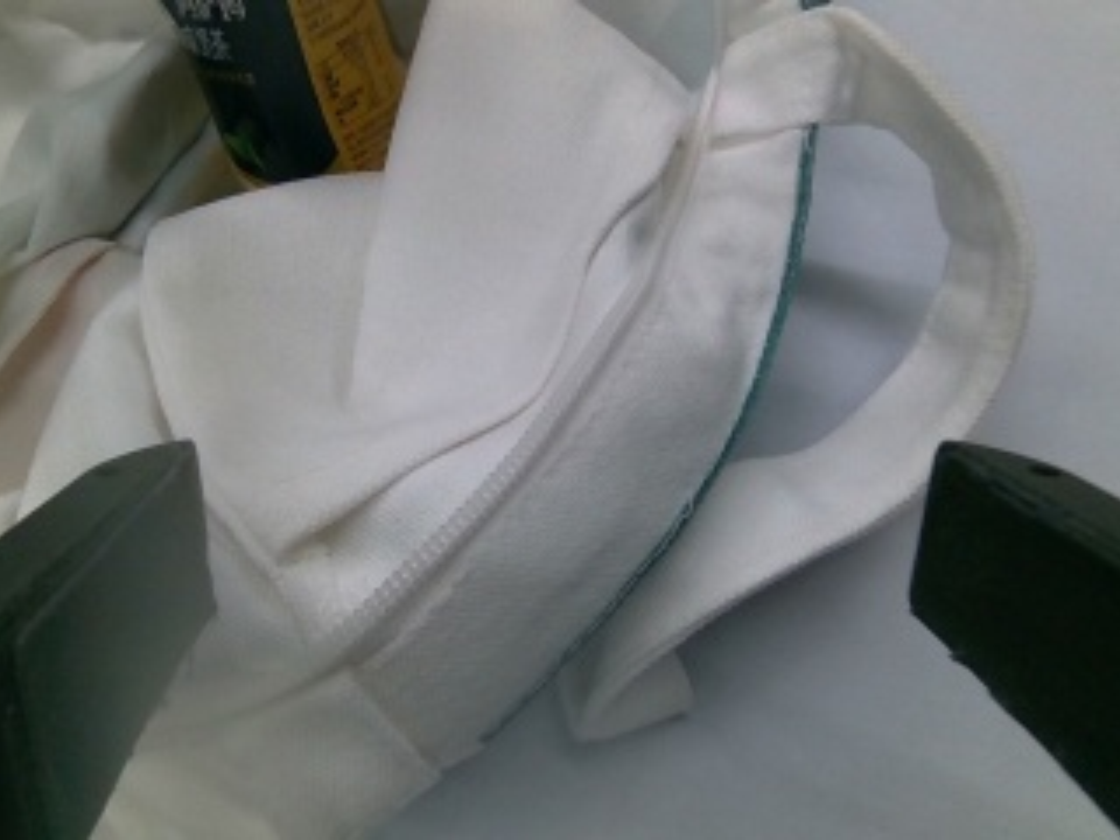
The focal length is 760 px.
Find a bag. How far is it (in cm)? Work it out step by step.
Position in the image: (446, 344)
Edge pixels: (269, 190), (620, 731)
Size in pixels = √((620 - 269)² + (731 - 190)²) = 645 px
Real size ≈ 14.0 cm
Distance from the camera = focal length · real size / size in pixels = 760 · 14.0 / 645 = 16.5 cm
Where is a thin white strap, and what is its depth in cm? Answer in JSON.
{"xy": [820, 71], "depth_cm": 16.0}
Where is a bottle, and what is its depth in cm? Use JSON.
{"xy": [295, 61], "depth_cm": 17.5}
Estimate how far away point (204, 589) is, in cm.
10.4
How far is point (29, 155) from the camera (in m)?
0.21
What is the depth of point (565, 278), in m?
0.15
